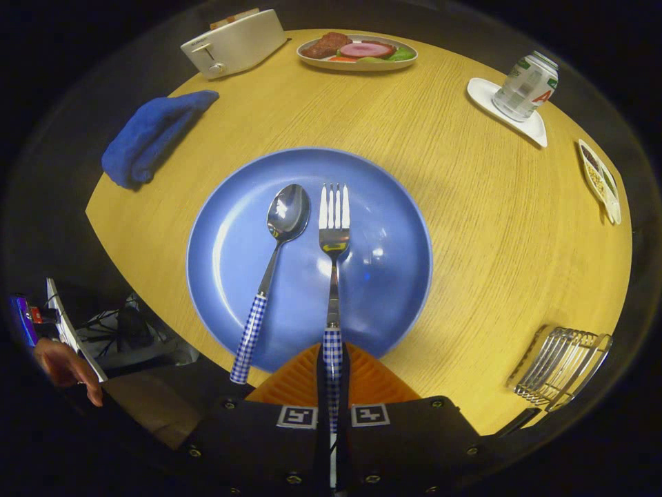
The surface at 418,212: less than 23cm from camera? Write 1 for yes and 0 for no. 1
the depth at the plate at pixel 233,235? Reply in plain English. About 19cm from the camera.
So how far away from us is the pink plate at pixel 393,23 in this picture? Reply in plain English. I'd need a view that shows the pink plate, and this one doesn't.
